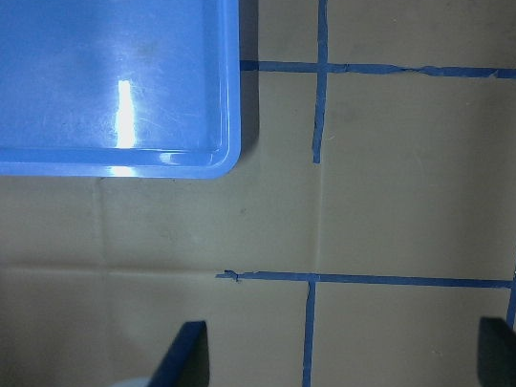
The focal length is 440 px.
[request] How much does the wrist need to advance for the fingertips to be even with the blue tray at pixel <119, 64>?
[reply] That'd be 31.8 cm.
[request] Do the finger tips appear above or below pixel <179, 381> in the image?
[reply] In the image, the finger tips are above pixel <179, 381>.
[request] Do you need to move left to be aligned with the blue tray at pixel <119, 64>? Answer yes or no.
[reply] Yes.
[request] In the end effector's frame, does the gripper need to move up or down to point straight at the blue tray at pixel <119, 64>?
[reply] Move up.
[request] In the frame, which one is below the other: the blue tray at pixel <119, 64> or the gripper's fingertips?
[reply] The gripper's fingertips appear below the blue tray at pixel <119, 64> in the frame.
